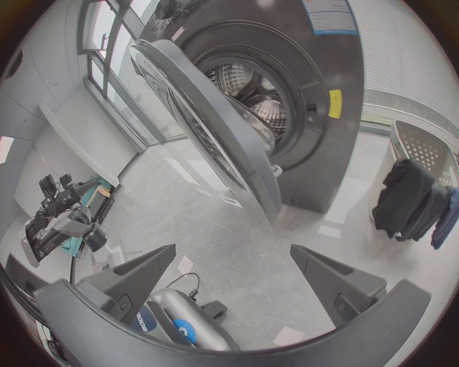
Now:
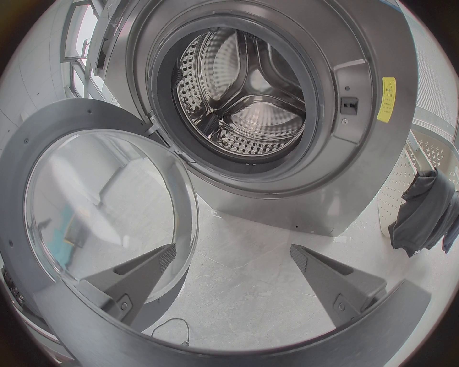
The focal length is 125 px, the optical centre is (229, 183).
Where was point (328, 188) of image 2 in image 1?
[308, 164]
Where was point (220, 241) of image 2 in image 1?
[230, 212]
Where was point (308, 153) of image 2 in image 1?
[290, 138]
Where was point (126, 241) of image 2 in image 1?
[145, 216]
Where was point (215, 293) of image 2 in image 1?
[222, 253]
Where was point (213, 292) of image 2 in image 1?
[221, 253]
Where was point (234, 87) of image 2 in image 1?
[248, 87]
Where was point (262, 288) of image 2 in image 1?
[261, 250]
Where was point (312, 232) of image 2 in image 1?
[305, 207]
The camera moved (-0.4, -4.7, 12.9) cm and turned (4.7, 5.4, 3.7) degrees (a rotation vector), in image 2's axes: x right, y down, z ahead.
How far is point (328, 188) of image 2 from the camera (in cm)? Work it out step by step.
In image 1: (308, 164)
Lens distortion: too large to triangulate
Depth by eye ≈ 19.4 cm
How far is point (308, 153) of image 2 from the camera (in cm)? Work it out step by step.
In image 1: (290, 138)
Lens distortion: too large to triangulate
Depth by eye ≈ 16.1 cm
